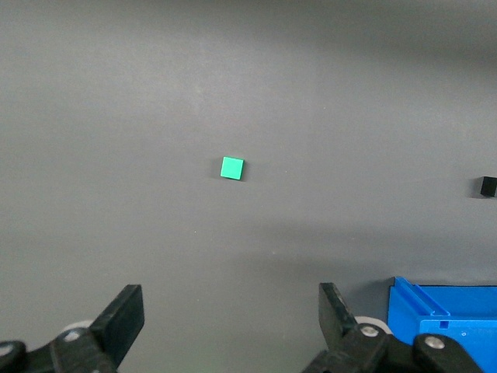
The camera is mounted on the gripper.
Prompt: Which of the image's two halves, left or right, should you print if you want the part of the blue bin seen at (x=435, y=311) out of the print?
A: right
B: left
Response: B

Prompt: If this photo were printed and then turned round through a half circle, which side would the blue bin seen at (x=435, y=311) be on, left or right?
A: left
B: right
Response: A

